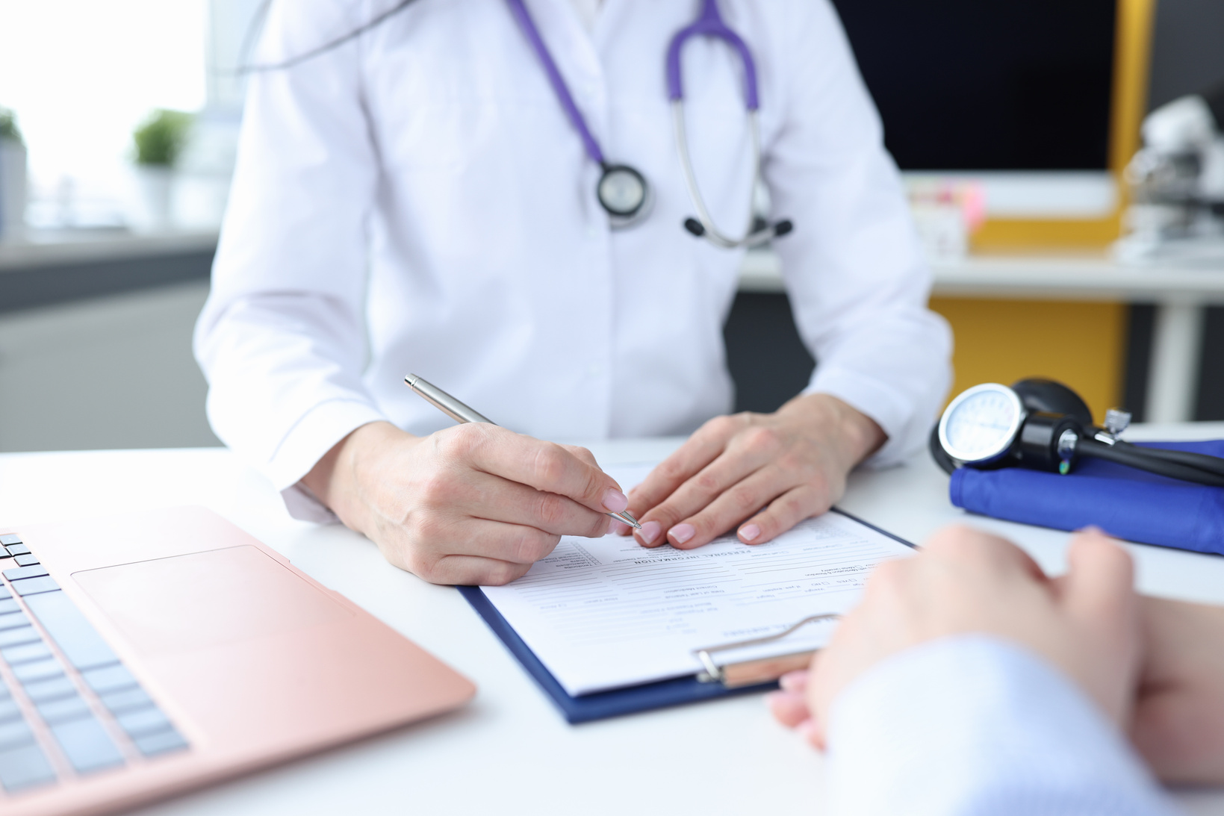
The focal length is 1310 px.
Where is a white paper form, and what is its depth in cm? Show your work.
Location: (685, 597)
Opposite edges: (515, 630), (908, 553)
Apparent span = √((908 − 515)² + (630 − 553)²) = 400 px
Physical span ≈ 18.3 cm
Depth = focal length × physical span ÷ apparent span = 1310 × 18.3 ÷ 400 = 59.9 cm
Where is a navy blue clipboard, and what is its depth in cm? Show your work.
Location: (617, 695)
Opposite edges: (529, 673), (911, 545)
Apparent span = √((911 − 529)² + (673 − 545)²) = 403 px
Physical span ≈ 15.9 cm
Depth = focal length × physical span ÷ apparent span = 1310 × 15.9 ÷ 403 = 51.7 cm
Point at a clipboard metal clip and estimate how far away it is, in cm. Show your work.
Location: (758, 664)
Opposite edges: (697, 678), (840, 617)
Apparent span = √((840 − 697)² + (678 − 617)²) = 155 px
Physical span ≈ 6.2 cm
Depth = focal length × physical span ÷ apparent span = 1310 × 6.2 ÷ 155 = 52.4 cm
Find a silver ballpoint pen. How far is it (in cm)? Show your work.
Location: (473, 416)
Opposite edges: (406, 377), (639, 528)
Apparent span = √((639 − 406)² + (528 − 377)²) = 278 px
Physical span ≈ 14.7 cm
Depth = focal length × physical span ÷ apparent span = 1310 × 14.7 ÷ 278 = 69.3 cm
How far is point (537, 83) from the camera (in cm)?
98.6
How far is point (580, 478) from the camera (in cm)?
61.7
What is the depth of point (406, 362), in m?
1.012
